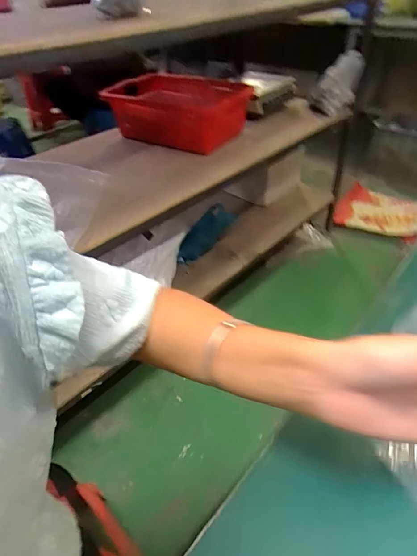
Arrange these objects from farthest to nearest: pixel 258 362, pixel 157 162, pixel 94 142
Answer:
pixel 94 142
pixel 157 162
pixel 258 362

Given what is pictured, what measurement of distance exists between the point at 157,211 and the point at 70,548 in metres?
0.780

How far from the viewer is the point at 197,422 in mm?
1074

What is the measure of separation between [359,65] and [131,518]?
158.6cm

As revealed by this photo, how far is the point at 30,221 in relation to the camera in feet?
0.756

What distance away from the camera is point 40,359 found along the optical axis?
0.823ft

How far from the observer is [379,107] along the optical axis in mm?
2338

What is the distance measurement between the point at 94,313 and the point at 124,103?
1.183m

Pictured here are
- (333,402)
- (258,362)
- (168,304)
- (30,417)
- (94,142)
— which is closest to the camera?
(333,402)

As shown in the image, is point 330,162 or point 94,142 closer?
point 94,142

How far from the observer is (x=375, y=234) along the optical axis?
1.699 metres

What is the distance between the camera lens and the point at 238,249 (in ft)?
4.380

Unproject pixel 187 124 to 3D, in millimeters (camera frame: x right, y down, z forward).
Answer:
(-66, -480, 1091)

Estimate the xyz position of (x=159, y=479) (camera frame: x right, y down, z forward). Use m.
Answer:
(-0.129, 0.530, 0.918)

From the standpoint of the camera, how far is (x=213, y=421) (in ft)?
3.490

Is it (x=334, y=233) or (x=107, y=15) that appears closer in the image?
(x=107, y=15)

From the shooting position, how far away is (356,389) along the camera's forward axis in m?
0.209

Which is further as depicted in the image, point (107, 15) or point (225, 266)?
point (225, 266)

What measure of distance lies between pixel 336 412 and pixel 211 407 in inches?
36.74

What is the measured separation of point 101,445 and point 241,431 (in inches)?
16.51

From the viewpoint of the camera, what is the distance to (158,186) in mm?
1308

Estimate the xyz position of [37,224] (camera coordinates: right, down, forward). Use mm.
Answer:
(-114, -36, 233)

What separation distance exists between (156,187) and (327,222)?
3.051 ft
